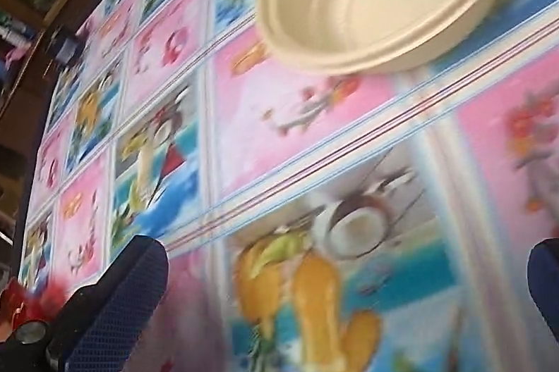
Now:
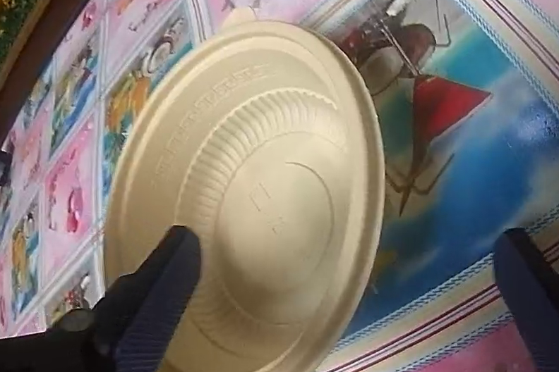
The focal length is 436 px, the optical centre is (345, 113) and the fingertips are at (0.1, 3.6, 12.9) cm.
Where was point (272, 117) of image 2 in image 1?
out of view
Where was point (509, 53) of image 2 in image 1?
out of view
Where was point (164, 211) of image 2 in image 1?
out of view
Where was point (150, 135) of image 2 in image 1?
out of view
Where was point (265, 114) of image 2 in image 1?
out of view
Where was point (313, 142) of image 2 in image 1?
out of view
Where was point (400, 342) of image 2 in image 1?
[517, 48]
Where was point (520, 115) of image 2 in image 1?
out of view
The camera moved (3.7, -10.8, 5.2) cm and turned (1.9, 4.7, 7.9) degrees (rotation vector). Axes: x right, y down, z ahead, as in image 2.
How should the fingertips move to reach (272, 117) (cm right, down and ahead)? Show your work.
Match in image 1: out of view, so can't triangulate
Estimated depth ≈ 19.4 cm
Right of the camera = (x - centre x) × depth / focal length = (272 - 345) × 19.4 / 436 = -3.2 cm
Down from the camera = (y - centre y) × depth / focal length = (117 - 113) × 19.4 / 436 = 0.2 cm
From the fingertips = (right, down, depth) - fingertips = (-3.2, 0.2, 19.4) - (0.1, 3.6, 12.9) = (-3.3, -3.4, 6.5) cm
Between the fingers? no
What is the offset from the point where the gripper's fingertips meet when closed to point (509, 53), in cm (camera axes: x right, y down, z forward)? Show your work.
Match in image 1: out of view, so can't triangulate
Estimated depth ≈ 14.9 cm
Right of the camera ≈ 5.9 cm
Down from the camera ≈ -2.2 cm
From the fingertips = (right, down, depth) - fingertips = (5.9, -2.2, 14.9) - (0.1, 3.6, 12.9) = (5.8, -5.8, 2.0) cm
Between the fingers? no
